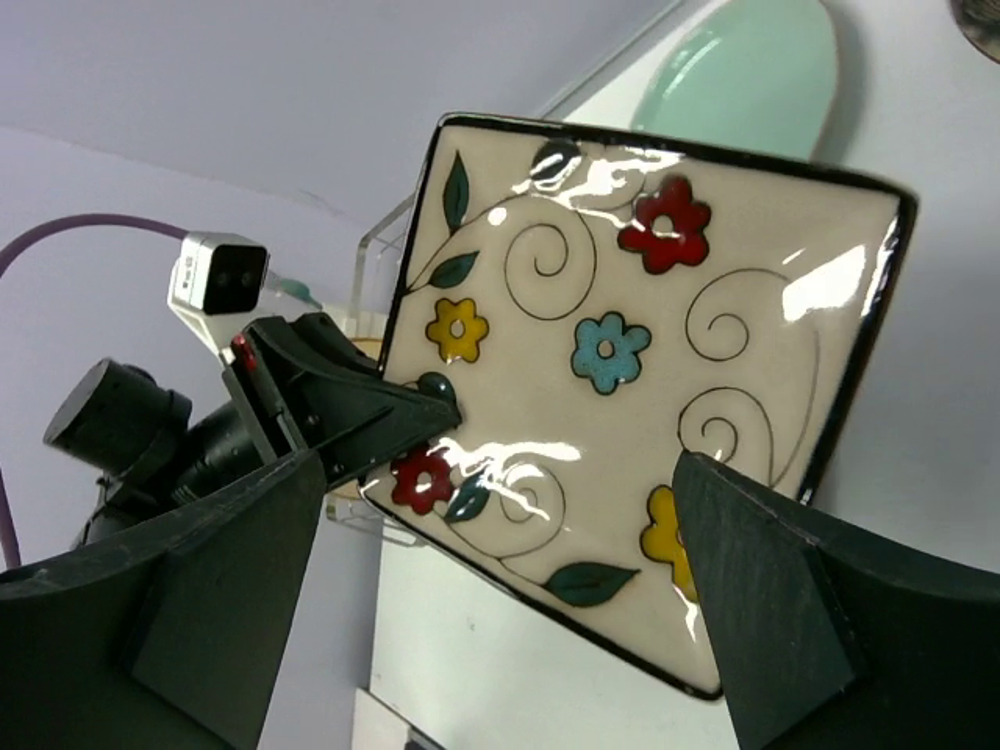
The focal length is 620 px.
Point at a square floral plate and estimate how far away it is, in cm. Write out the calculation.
Position in the image: (627, 300)
Edge pixels: (531, 605), (685, 143)
Size in pixels = sqrt((685 - 531)^2 + (605 - 143)^2) = 487 px
Actual size ≈ 20.4 cm
Depth = focal length * actual size / size in pixels = 620 * 20.4 / 487 = 26.0 cm
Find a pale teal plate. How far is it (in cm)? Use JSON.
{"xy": [747, 85], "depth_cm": 45.1}
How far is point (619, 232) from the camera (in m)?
0.24
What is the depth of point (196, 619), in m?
0.09
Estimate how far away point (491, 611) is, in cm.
65.0
